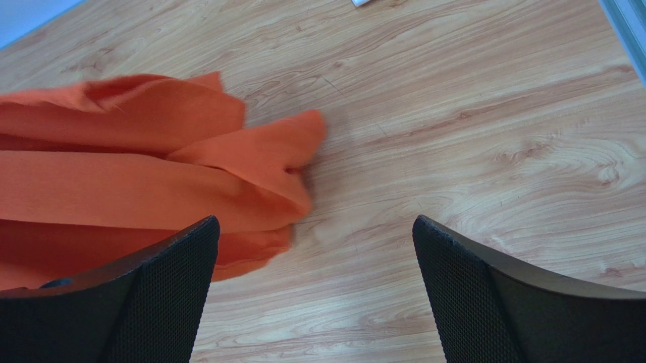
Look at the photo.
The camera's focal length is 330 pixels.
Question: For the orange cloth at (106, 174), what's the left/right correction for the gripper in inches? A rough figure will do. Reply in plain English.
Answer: The side-to-side move that centers the gripper on the orange cloth is 6in left.

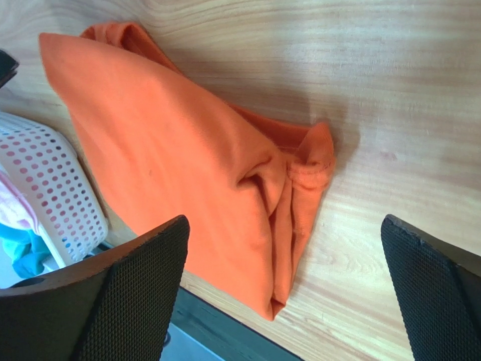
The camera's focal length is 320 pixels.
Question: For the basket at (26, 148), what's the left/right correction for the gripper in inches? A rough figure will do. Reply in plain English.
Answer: The side-to-side move that centers the gripper on the basket is 13in left.

